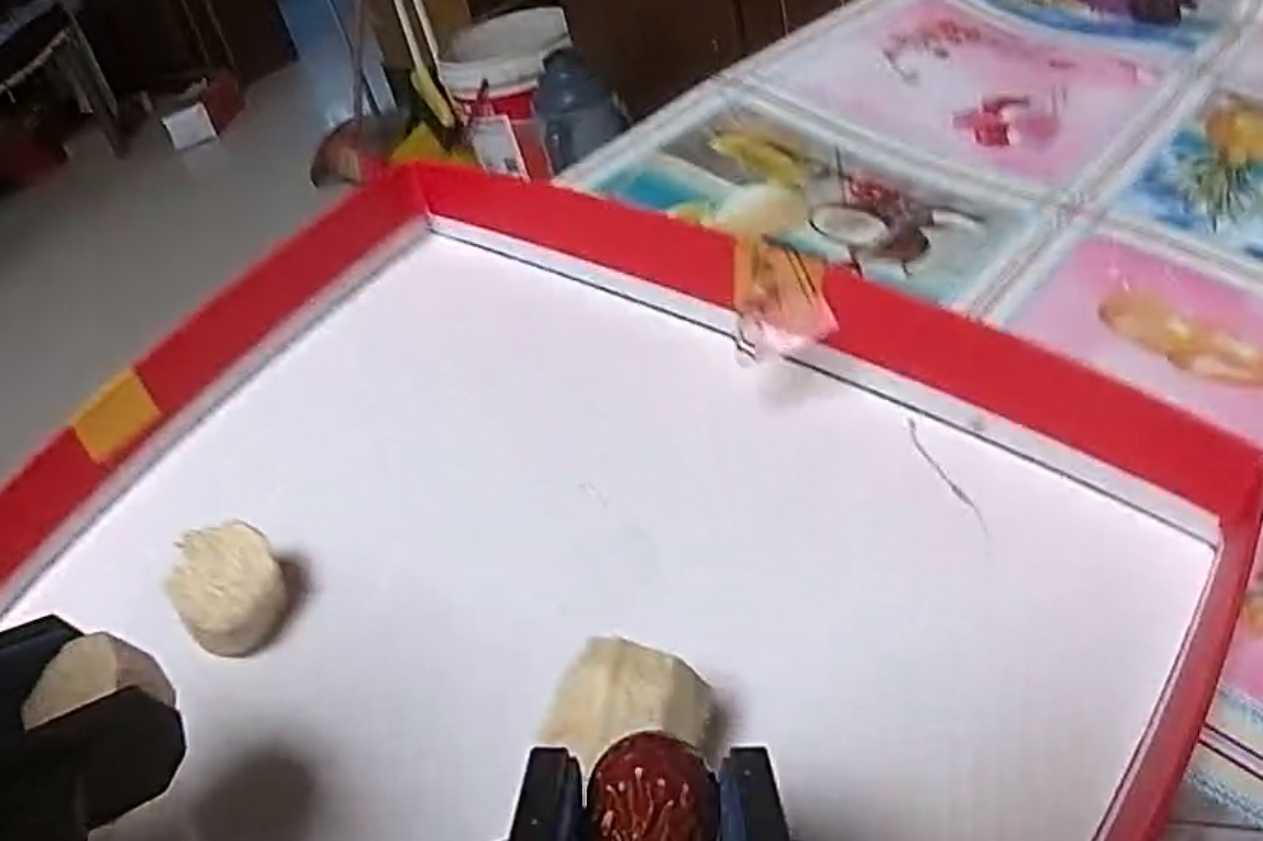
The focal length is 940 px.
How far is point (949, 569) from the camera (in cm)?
18.3
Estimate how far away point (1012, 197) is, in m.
0.273
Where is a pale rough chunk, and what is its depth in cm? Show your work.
Position in the image: (620, 688)
Opposite edges: (557, 691), (705, 738)
Size in the image = sqrt((705 - 557)**2 + (738 - 691)**2) = 155 px
Real size ~ 2.6 cm
Depth = focal length * real size / size in the image = 940 * 2.6 / 155 = 15.8 cm
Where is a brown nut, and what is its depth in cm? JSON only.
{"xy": [654, 791], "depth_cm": 11.4}
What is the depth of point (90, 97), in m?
2.795
